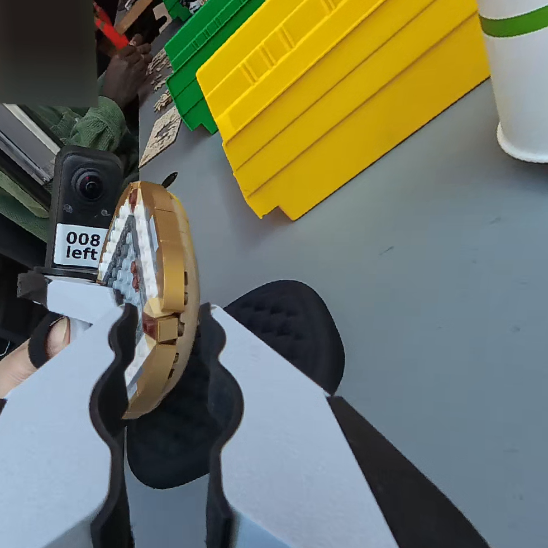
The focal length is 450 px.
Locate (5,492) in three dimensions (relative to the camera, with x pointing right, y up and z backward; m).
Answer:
(-0.043, -0.035, -0.061)

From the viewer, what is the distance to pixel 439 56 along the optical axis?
14.59 inches

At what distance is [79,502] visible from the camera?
0.062 metres

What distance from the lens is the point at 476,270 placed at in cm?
28.8

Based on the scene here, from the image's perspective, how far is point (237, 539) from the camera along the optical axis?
0.212 feet

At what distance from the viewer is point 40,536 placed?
0.055m

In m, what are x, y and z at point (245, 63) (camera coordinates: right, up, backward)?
(-0.042, 0.213, -0.521)

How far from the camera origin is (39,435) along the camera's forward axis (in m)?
0.073

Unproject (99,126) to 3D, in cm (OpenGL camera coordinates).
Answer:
(-36.8, 29.3, -91.7)

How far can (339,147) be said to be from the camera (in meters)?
0.389

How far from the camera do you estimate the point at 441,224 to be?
0.326 m

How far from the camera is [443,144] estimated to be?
377mm
